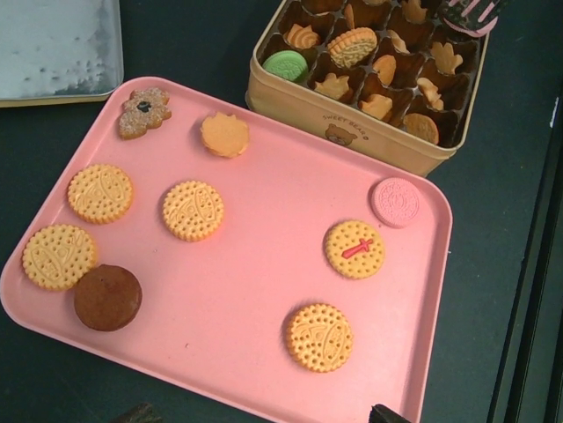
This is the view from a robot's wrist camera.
### How far away from the viewer does the spot at pixel (x=281, y=343) sit in metres?
0.277 m

### Estimate the distance from the camera to the spot at pixel (x=89, y=122). Measure in metres.
0.313 m

### How far is the spot at pixel (x=547, y=199) from where the picture was taken in metres?
0.369 m

### From this vantage point, how far off is the spot at pixel (x=336, y=65) in metres?
0.323 m

